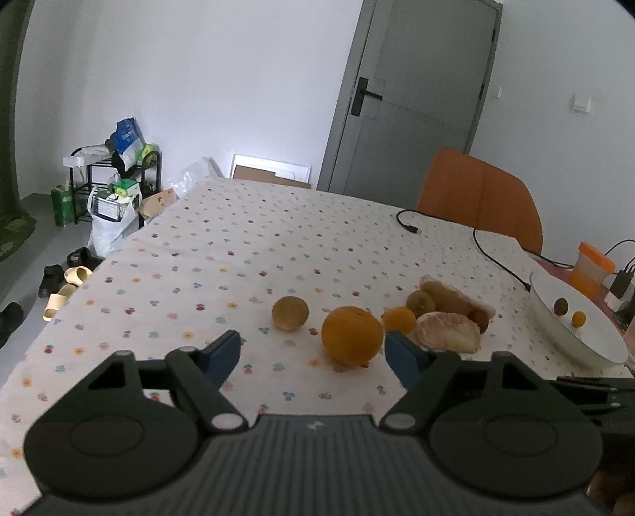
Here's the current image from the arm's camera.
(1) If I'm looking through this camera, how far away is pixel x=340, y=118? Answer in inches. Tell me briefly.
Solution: It's roughly 60.1 inches from the lens.
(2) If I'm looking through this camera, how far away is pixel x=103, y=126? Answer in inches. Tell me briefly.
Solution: It's roughly 55.4 inches from the lens.
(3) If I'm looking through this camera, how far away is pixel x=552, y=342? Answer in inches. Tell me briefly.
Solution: It's roughly 10.8 inches from the lens.
